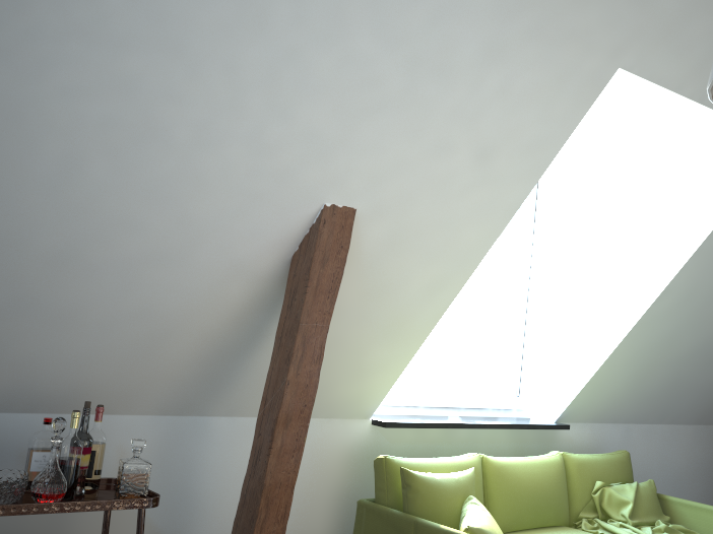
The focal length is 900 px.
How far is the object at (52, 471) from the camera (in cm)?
305.3
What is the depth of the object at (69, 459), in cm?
317.2
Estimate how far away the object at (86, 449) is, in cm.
326.2
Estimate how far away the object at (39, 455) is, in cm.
325.7
